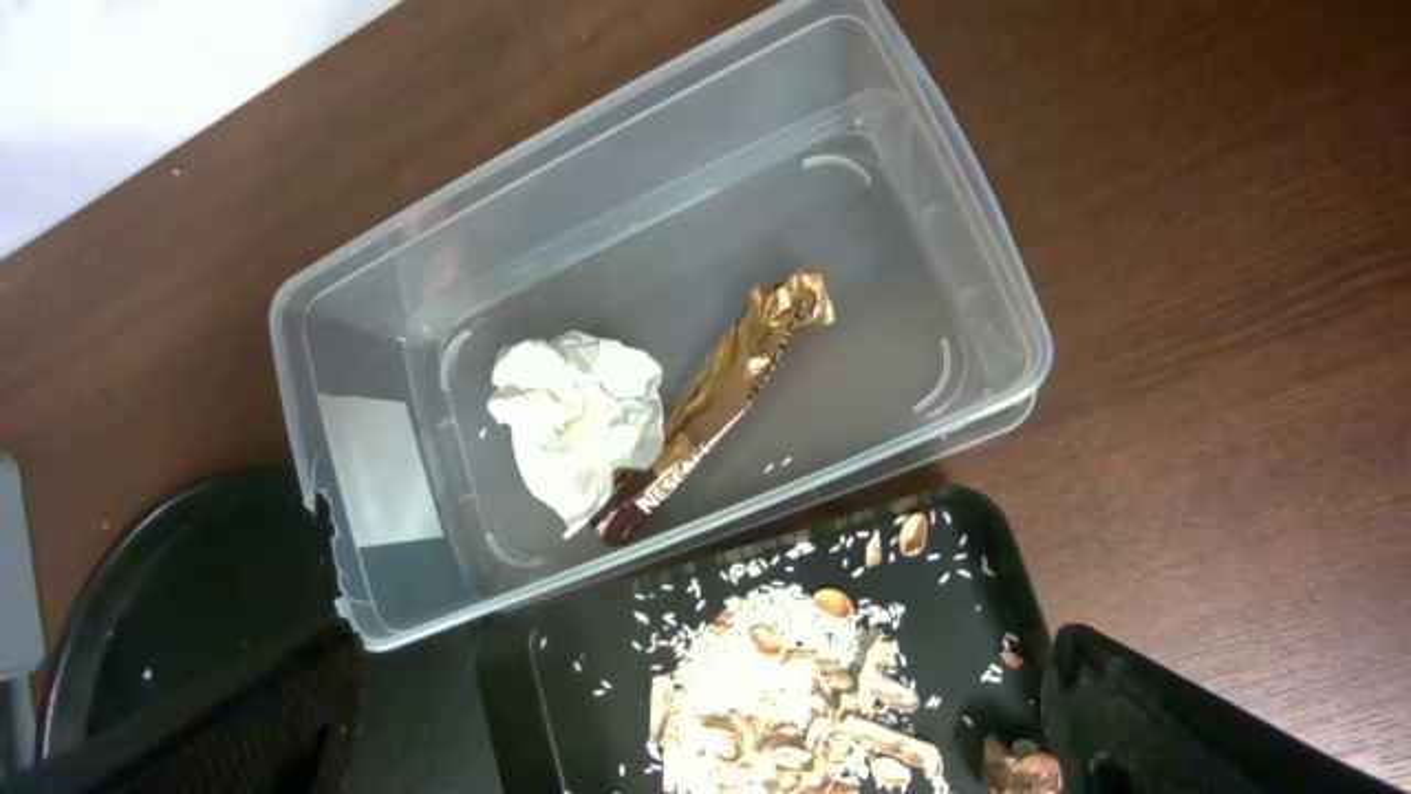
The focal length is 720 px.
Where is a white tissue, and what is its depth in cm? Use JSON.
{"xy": [576, 400], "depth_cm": 35.4}
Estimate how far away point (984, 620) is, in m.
0.334
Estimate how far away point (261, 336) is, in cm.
48.8
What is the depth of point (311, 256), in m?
0.483
